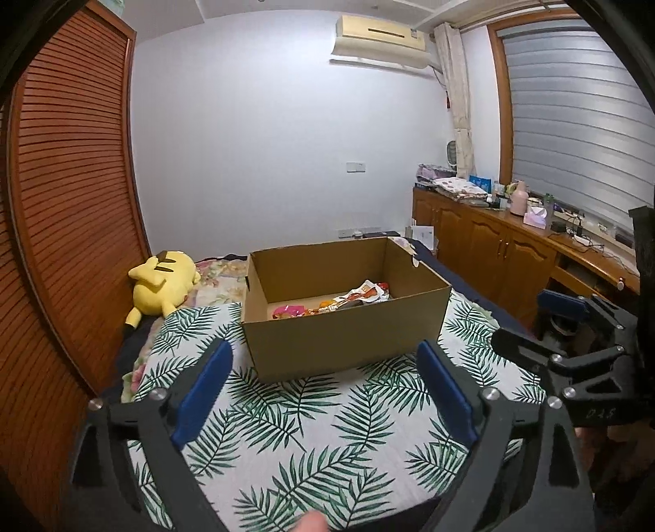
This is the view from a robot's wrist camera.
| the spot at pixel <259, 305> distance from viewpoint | 44.2 cm |
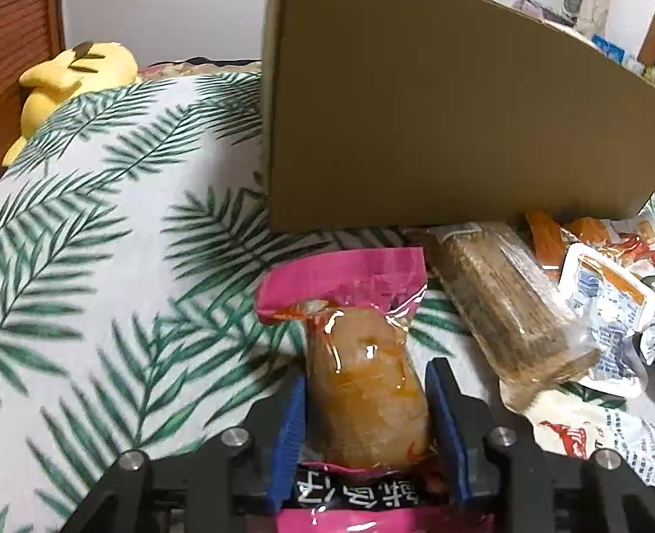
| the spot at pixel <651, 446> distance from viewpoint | 9.5 cm |
